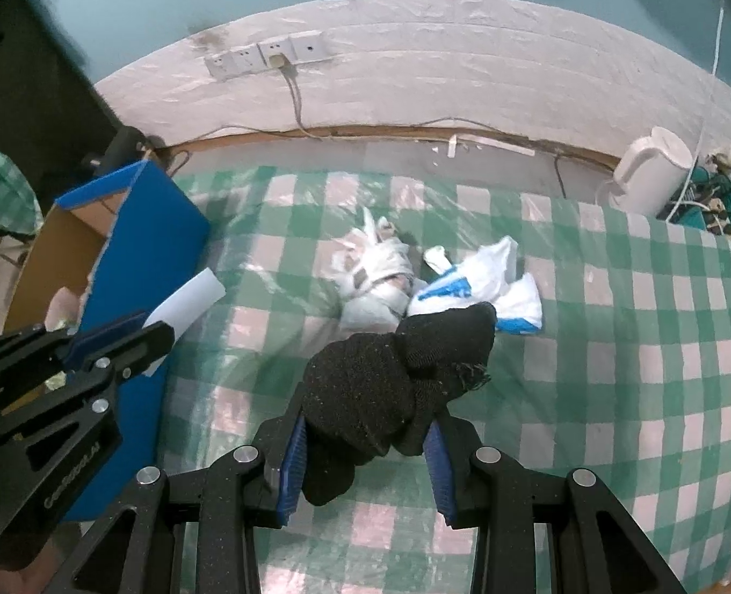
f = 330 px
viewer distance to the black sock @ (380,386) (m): 0.099
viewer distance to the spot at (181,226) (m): 0.281
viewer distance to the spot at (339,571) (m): 0.185
